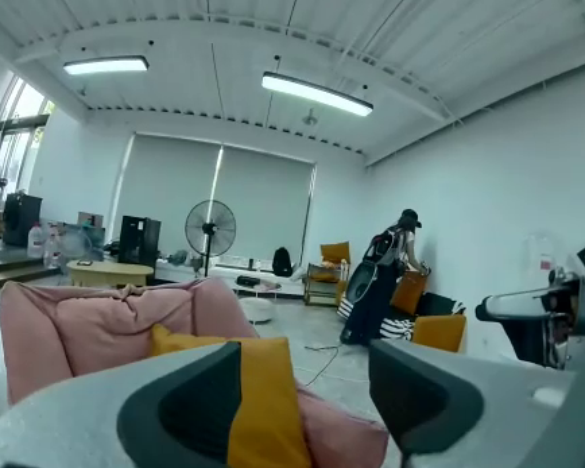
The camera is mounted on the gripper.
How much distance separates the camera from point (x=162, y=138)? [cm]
325.8 centimeters
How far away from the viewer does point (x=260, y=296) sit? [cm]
341.6 centimeters
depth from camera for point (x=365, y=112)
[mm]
1991 millimeters
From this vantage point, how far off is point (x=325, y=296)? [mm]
3334 millimeters
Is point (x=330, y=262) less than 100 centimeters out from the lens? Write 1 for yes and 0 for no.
0
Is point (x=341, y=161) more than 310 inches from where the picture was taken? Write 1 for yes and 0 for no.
0
